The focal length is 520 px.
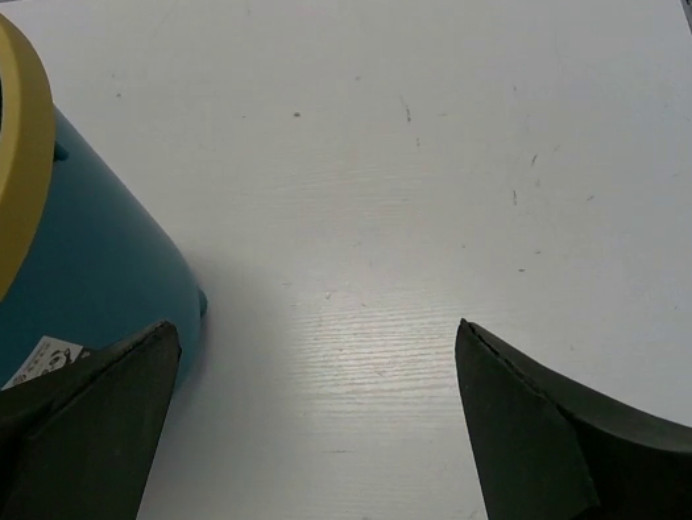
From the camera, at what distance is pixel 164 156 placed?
529 millimetres

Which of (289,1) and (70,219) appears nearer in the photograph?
(70,219)

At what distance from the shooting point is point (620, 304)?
0.416 m

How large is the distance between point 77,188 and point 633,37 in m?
0.521

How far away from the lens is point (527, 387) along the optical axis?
0.095m

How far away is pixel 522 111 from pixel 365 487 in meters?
0.366

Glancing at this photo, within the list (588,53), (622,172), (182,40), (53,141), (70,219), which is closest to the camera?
(53,141)

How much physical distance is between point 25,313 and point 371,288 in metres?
0.278

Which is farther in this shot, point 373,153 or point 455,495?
point 373,153

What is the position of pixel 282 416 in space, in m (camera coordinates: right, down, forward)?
(-0.051, 0.127, 0.415)

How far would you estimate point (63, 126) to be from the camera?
25.4 cm

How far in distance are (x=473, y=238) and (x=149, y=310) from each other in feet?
0.896

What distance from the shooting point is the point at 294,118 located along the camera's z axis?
0.526m

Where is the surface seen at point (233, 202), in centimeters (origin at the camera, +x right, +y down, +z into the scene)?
(-10.8, -5.5, 49.7)

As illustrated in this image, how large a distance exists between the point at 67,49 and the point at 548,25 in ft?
1.765

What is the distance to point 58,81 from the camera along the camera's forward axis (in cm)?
58.7

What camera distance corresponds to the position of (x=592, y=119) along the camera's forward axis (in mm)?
483

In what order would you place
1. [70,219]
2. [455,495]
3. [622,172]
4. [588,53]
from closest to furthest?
[70,219] → [455,495] → [622,172] → [588,53]

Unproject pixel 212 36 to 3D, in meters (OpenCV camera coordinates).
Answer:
(-0.149, -0.251, 0.582)

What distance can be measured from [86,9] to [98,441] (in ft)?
2.229

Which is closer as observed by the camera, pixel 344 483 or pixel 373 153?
pixel 344 483

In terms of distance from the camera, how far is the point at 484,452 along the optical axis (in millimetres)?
122

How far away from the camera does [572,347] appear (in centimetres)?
40.8
